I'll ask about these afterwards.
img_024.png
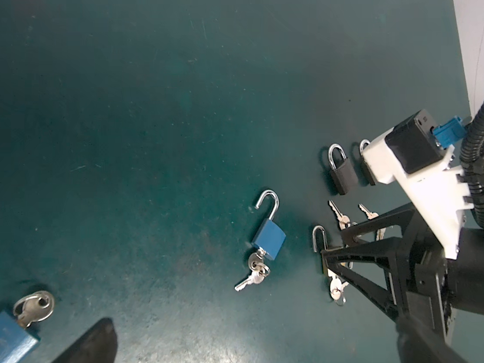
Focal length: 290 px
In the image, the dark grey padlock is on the right.
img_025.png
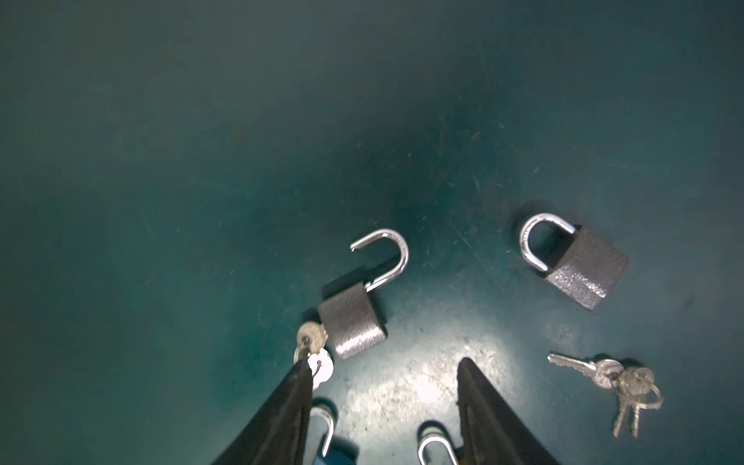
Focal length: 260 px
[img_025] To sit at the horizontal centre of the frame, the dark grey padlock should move left.
